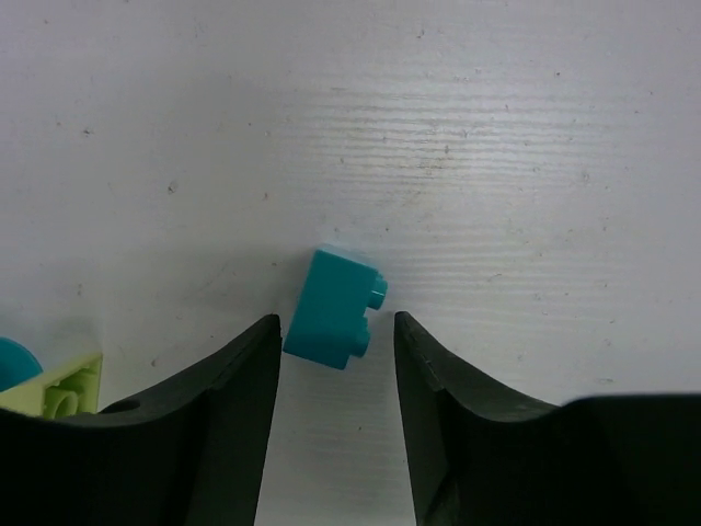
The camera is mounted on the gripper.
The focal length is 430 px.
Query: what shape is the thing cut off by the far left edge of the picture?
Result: rounded, like part of a circle
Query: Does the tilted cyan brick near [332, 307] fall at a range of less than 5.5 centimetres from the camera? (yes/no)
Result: No.
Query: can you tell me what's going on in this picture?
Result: a small teal toy brick lies on a scuffed pale surface between two black gripper fingers, with a lime green brick and a rounded blue piece partly visible at the lower left.
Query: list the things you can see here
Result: teal brick, lime green brick, rounded blue piece, black gripper fingers, pale surface
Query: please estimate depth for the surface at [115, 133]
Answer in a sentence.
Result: The range from the camera to the surface at [115, 133] is 14.7 centimetres.
